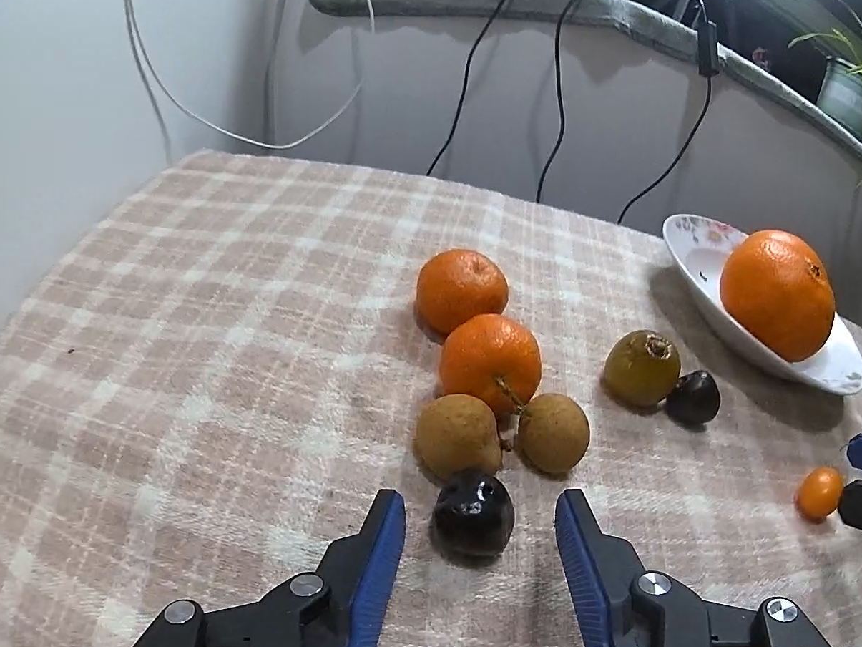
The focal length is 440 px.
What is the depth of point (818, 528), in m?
0.16
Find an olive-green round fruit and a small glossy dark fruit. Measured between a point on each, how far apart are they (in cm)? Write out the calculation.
Olive-green round fruit: at (551, 426), depth ≈ 14.5 cm
Small glossy dark fruit: at (475, 507), depth ≈ 11.6 cm
Offset in the image plane ≈ 3.2 cm
Depth offset = 14.5 − 11.6 = 2.9 cm
Distance = √(offset in the image plane² + depth offset²) = √(3.2² + 2.9²) = 4.3 cm
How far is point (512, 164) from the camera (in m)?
0.45
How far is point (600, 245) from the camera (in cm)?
28.5
